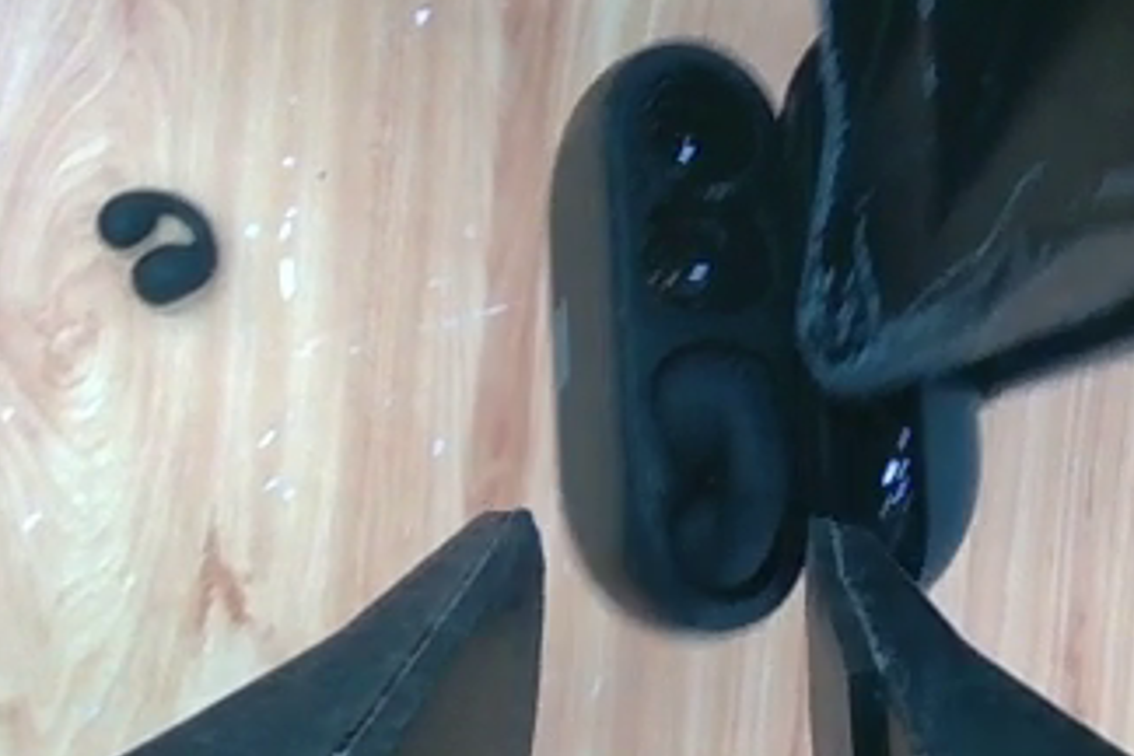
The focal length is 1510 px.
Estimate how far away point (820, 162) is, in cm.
16.0
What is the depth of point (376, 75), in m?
0.36
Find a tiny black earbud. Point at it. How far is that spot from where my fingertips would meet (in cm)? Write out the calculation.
Where the fingertips would meet: pixel (670, 559), depth ≈ 14.9 cm
Tiny black earbud: pixel (173, 271), depth ≈ 33.9 cm
Forward = object depth - fingertip depth = 33.9 - 14.9 = 19.0 cm
Right of the fingertips ≈ -12.0 cm
Down from the fingertips ≈ -4.2 cm
Straight-line distance = √(forward² + right² + down²) = √(19.0² + (-12.0)² + (-4.2)²) = 22.9 cm
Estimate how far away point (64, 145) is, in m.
0.34
